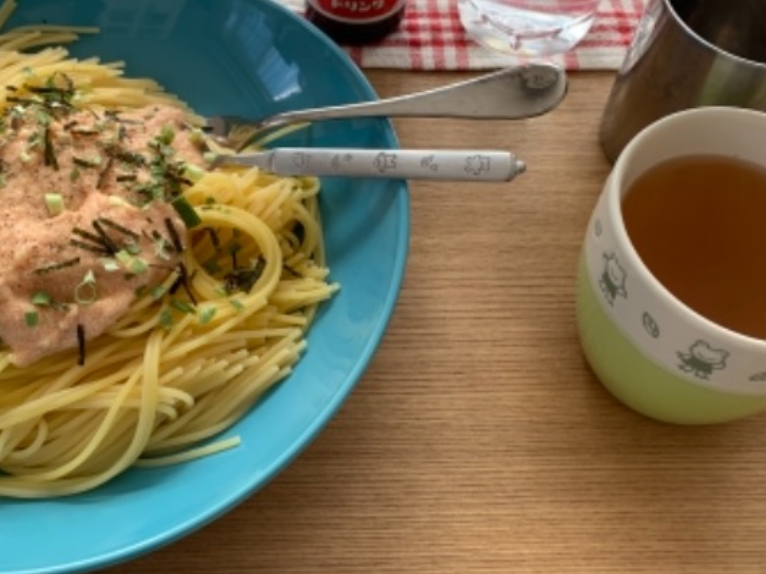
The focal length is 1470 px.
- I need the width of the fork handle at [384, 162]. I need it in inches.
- 0.4 in.
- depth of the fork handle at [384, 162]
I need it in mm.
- 514 mm.
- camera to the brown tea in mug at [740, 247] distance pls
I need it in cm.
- 49.3 cm.
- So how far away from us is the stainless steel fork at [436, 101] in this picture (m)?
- 0.544 m.
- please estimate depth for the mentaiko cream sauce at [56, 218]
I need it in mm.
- 512 mm.
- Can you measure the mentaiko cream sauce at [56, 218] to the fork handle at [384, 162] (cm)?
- 11.6 cm.
